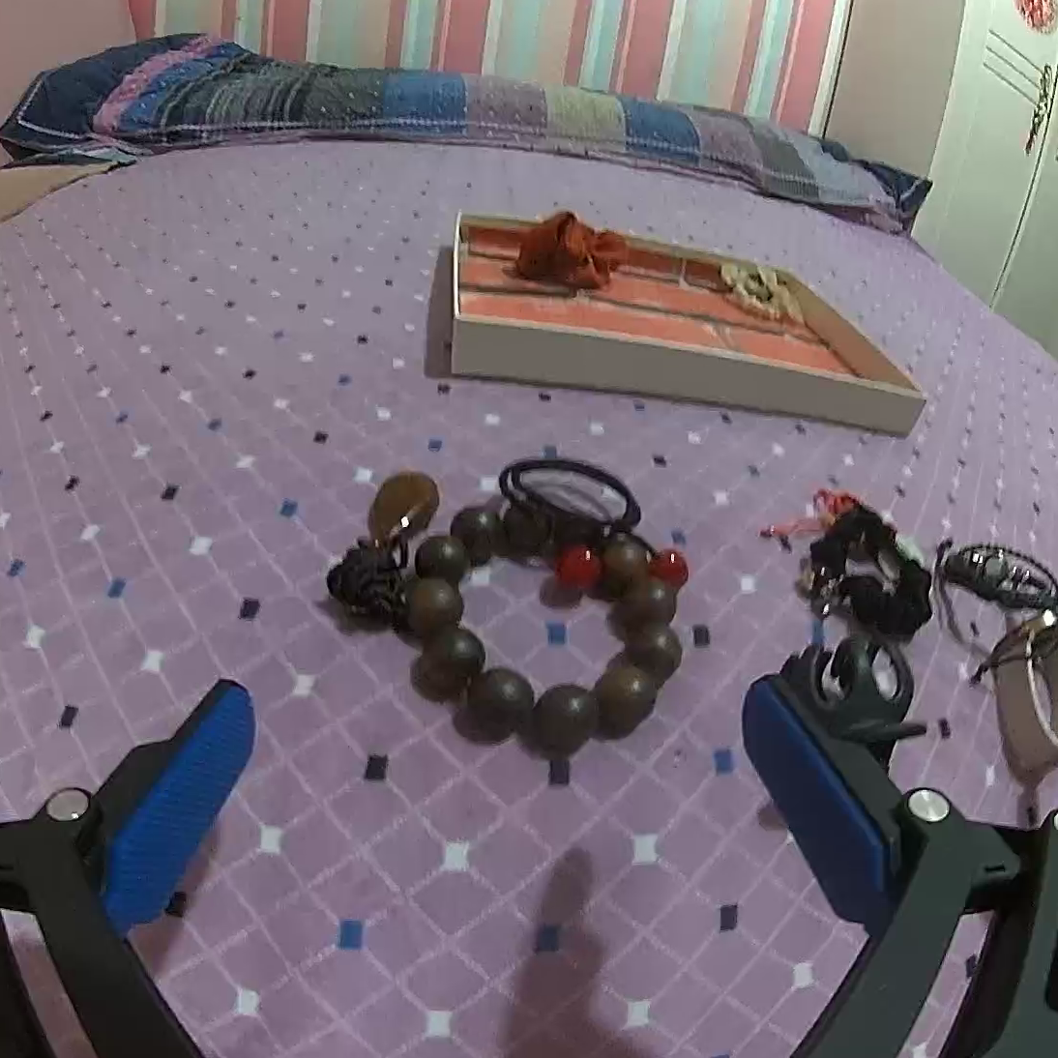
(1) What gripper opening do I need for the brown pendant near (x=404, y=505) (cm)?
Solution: ~2.7 cm.
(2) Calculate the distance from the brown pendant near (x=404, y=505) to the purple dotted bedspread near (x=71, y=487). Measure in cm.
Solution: ~15.5 cm.
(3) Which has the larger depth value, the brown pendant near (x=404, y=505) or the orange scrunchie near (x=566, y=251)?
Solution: The orange scrunchie.
